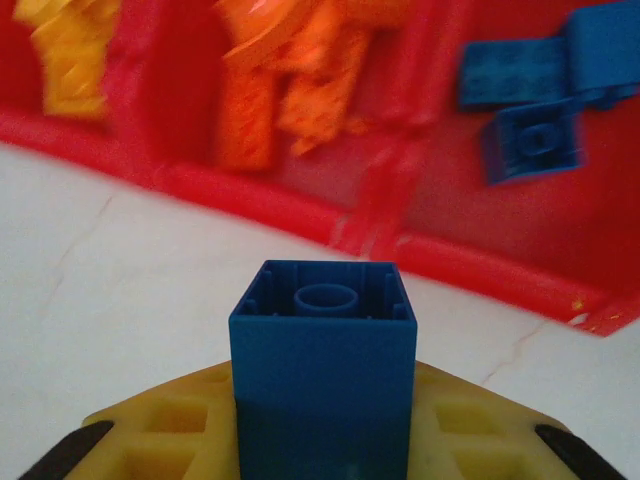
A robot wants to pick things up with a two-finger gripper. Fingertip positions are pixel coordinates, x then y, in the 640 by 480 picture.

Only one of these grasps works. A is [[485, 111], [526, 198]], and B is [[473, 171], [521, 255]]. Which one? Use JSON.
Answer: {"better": "A", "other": "slips"}

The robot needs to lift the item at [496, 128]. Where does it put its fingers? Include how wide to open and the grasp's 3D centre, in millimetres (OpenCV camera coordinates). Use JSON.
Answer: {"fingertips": [[506, 206], [533, 96]], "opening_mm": 58, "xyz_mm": [105, -46, 204]}

